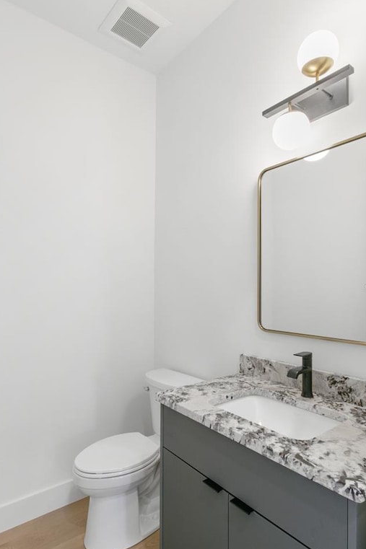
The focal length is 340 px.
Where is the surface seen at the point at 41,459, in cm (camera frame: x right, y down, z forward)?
(-82, 107, 191)

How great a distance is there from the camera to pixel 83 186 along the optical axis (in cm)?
214

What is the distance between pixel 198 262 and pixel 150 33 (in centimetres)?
140

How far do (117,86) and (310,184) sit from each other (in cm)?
155

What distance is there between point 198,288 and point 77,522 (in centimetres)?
148

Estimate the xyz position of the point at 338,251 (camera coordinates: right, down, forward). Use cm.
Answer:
(62, -9, 137)

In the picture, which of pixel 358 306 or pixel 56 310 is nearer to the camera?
pixel 358 306

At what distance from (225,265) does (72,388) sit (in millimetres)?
1187

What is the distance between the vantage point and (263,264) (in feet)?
5.47

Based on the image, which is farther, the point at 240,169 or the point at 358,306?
the point at 240,169

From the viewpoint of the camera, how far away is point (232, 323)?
1.84m

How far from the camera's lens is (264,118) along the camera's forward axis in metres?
1.70

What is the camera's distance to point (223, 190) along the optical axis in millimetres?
1923

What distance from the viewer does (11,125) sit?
1880mm

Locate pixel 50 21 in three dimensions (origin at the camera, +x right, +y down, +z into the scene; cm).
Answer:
(-77, -147, 203)

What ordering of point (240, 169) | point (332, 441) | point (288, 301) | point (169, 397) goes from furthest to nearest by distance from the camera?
1. point (240, 169)
2. point (288, 301)
3. point (169, 397)
4. point (332, 441)

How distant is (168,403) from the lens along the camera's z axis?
4.19 ft

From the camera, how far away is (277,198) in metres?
1.61

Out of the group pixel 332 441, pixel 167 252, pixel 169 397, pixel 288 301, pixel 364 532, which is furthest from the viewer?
pixel 167 252

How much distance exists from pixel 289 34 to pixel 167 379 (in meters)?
1.85

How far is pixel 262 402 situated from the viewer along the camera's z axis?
1.40 meters

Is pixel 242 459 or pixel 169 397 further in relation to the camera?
pixel 169 397

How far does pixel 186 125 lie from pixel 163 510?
2094 mm
